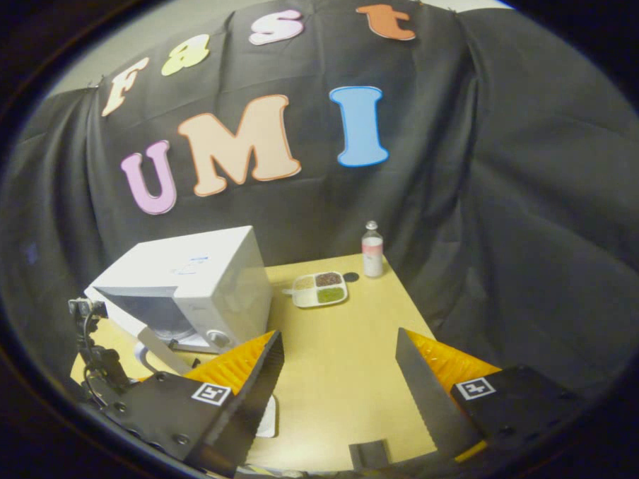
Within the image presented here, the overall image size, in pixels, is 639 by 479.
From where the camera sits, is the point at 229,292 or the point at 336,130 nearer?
the point at 229,292

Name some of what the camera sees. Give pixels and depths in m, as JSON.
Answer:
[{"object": "compartment tray", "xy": [321, 289], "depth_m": 0.638}, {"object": "microwave oven", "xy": [187, 285], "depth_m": 0.331}, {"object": "table", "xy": [342, 376], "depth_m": 0.366}, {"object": "bottle", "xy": [371, 249], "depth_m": 0.620}]

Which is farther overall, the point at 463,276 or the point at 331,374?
the point at 463,276

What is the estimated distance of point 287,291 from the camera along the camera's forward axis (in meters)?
0.659

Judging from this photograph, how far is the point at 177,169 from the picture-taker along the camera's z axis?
0.625 meters

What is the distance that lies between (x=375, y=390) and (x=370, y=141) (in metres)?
0.733

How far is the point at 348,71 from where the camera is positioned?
0.508 m

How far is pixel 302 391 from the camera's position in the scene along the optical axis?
1.134 ft

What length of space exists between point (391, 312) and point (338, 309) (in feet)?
0.452

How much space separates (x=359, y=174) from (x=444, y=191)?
1.065 feet

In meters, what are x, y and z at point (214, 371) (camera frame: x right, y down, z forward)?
(-0.055, 0.075, 0.086)

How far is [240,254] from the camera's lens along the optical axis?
1.522ft

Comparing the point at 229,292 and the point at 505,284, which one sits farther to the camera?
the point at 505,284

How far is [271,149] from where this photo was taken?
62.1cm

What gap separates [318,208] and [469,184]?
1.826 ft

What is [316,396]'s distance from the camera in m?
0.329

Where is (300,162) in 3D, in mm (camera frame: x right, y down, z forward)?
(-60, -264, 648)

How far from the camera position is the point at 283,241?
772mm
